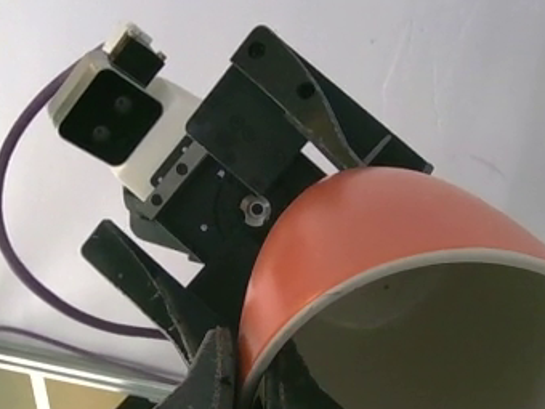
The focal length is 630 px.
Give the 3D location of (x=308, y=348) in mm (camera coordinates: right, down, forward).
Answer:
(11, 44, 189)

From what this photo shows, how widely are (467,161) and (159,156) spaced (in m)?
0.433

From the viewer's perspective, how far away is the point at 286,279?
0.123m

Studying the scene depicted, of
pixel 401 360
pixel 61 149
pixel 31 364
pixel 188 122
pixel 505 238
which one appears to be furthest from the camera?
pixel 31 364

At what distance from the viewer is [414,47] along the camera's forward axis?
628 mm

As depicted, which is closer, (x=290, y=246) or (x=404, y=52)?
(x=290, y=246)

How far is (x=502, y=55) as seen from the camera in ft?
2.020

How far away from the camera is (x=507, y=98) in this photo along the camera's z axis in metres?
0.633

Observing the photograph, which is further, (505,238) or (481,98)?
(481,98)

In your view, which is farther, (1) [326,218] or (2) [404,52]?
(2) [404,52]

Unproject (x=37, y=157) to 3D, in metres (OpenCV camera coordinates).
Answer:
(-0.283, -0.055, 0.757)

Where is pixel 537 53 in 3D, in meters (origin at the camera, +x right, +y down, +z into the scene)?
(0.249, -0.141, 0.609)

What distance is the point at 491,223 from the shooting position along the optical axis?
0.125 meters

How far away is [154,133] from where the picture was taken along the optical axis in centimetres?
32.6

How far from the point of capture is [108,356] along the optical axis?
0.897 metres

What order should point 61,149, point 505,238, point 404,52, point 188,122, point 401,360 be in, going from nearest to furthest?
point 505,238 < point 401,360 < point 188,122 < point 404,52 < point 61,149

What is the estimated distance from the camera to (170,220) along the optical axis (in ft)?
1.047

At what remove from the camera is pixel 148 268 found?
29.5 centimetres

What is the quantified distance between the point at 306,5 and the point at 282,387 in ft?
1.883

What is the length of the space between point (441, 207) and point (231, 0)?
54.5cm

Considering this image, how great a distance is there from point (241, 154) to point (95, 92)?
0.076m

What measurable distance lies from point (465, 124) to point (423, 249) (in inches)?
22.81

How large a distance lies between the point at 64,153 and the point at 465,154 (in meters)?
0.455
